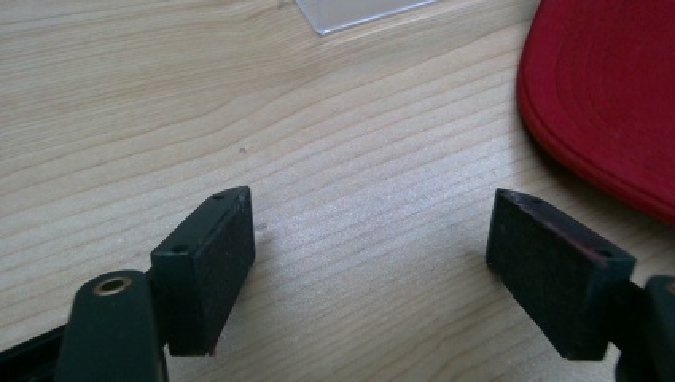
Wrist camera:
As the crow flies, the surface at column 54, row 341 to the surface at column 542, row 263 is 10.8 cm.
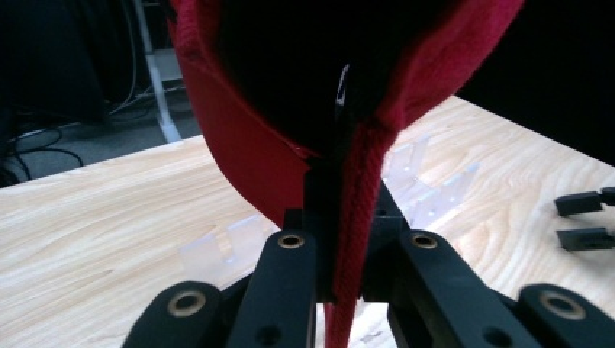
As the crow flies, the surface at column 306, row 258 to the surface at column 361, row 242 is 1.6 cm.
